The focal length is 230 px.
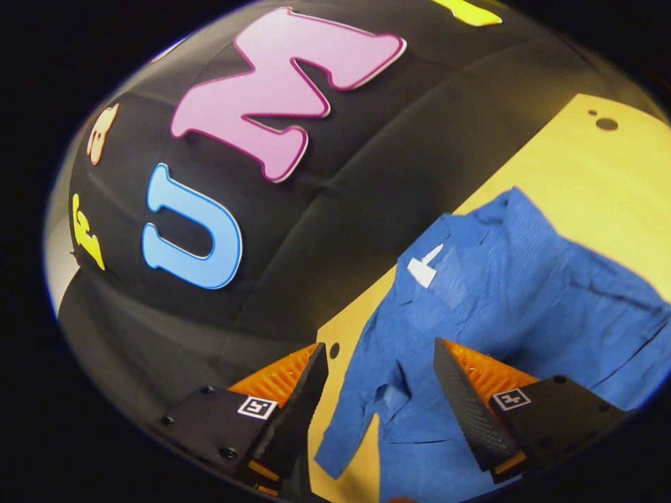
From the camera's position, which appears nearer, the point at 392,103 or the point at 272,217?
the point at 392,103

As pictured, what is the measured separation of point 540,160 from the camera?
9.41 inches

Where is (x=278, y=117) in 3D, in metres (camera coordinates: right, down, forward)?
(-0.101, -0.239, 0.286)

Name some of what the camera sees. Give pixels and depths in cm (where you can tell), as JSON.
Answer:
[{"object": "outstretched sleeve", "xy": [355, 426]}, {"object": "shirt", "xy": [526, 307], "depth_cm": 16.9}]

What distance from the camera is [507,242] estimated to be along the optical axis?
247mm

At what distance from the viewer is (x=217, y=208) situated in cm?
39.7

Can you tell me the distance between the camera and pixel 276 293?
0.57 m

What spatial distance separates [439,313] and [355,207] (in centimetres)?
25.7

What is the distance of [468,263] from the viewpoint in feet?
1.00

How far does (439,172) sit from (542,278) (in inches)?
10.69

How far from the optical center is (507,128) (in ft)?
0.86

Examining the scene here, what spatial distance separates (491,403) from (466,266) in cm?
29.4

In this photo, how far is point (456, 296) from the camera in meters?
0.29

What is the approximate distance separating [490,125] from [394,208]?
0.27 meters

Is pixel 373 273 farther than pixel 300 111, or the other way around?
pixel 373 273

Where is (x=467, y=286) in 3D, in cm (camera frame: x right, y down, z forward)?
(19.2, 5.8, 28.2)

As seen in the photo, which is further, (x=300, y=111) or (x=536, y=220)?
(x=300, y=111)

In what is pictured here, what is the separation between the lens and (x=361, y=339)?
0.42m
